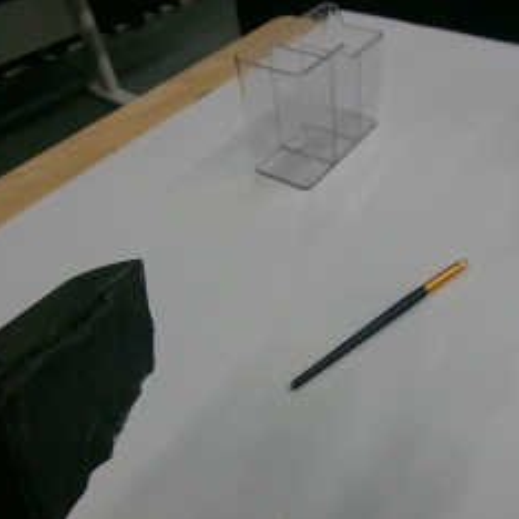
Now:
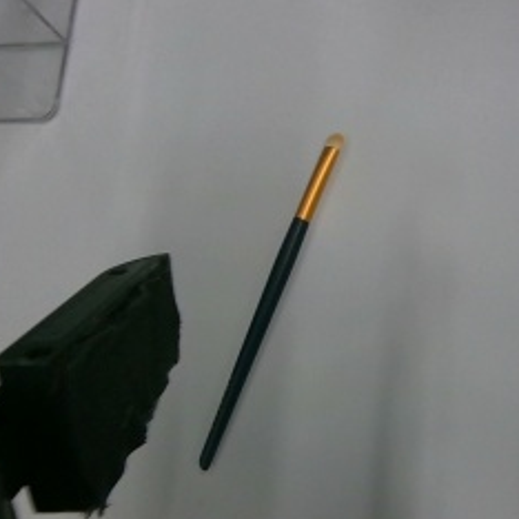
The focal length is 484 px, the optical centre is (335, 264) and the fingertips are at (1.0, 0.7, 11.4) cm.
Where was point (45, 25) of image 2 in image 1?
[332, 150]
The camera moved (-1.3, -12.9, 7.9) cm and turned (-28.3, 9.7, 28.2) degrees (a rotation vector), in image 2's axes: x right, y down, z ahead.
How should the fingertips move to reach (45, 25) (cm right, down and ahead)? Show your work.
Match in image 1: (332, 150)
Lens distortion: small
With the camera's turn undone = (332, 150) rotated by (28.3, -9.7, -28.2) degrees = (95, -115)
Parallax in y = -115 - 25 = -140 px
Pixels from centre = -115 - 264 = -379 px
Depth = (focal length * move down - pixels from centre * move ahead) / parallax = (484 * (-12.9) - (-379) * 7.9) / (-140) = (-6243.6 - (-2994.1)) / (-140) = -3249.5 / (-140) = 23.2 cm
Right of the camera: about -14.1 cm
Down from the camera: about -11.6 cm
Offset = (right, down, depth) - fingertips = (-14.1, -11.6, 23.2) - (1.0, 0.7, 11.4) = (-15.1, -12.3, 11.8) cm
Between the fingers? no
